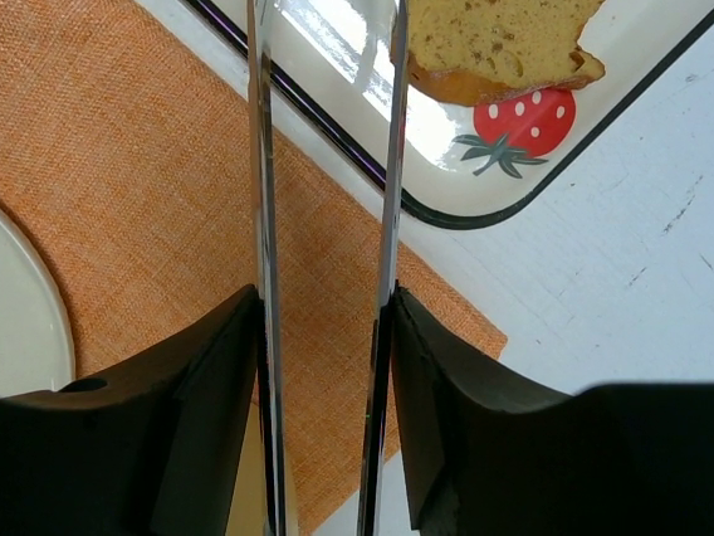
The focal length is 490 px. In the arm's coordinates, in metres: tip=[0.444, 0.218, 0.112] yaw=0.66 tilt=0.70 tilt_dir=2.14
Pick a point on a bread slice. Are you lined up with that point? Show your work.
Bread slice: at (503, 1)
Going straight down, the gripper lands at: (320, 244)
Error right in the image ~ 0.075 m
Error up in the image ~ 0.103 m
Image right, in the arm's axes = (cos(yaw), sin(yaw)) = (cos(0.66), sin(0.66)) = (0.790, 0.613)
Image up, in the arm's axes = (-sin(yaw), cos(yaw)) = (-0.613, 0.790)
Move = error right * image right + error up * image up = 0.075 * (0.790, 0.613) + 0.103 * (-0.613, 0.790) = (-0.004, 0.127) m
Target = tip + move = (0.444, 0.218) + (-0.004, 0.127) = (0.440, 0.345) m
Length of the move = sqrt((-0.004)**2 + 0.127**2) = 0.127 m
Lined up (within 0.02 m)? 0.127 >= 0.02, so no
